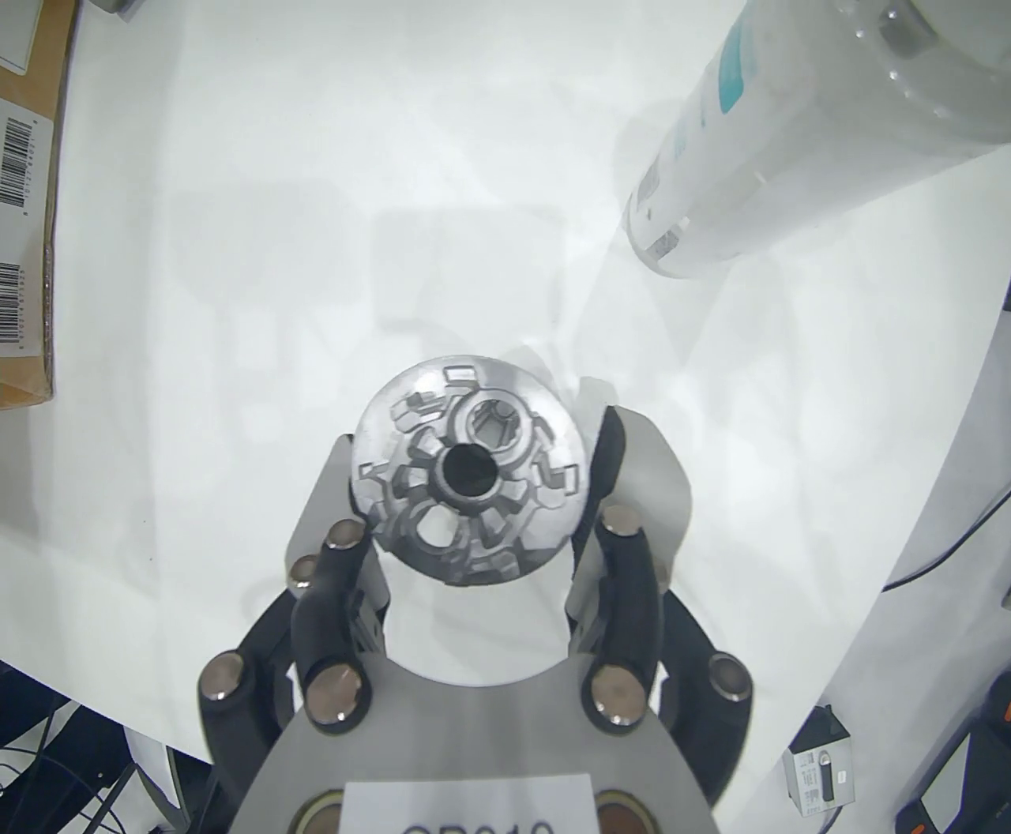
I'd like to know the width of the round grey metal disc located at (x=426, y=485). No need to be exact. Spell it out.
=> fifty-seven millimetres
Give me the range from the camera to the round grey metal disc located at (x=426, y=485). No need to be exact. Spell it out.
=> ninety millimetres
